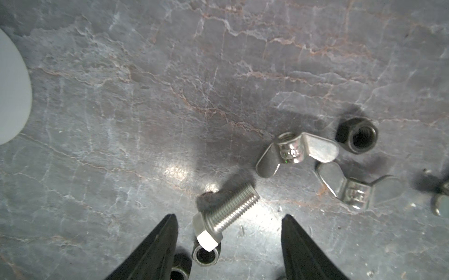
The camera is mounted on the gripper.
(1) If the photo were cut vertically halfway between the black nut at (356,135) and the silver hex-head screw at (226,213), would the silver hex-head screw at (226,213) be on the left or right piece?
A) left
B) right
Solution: A
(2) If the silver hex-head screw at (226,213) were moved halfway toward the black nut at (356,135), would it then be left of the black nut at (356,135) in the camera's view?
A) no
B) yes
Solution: B
